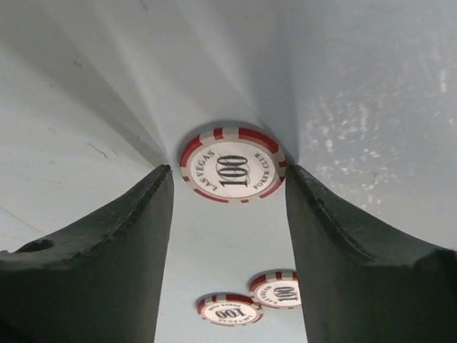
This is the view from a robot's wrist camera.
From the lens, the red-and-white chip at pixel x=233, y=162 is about 14.4 centimeters away.
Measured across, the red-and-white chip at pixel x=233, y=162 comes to 3.9 centimeters.
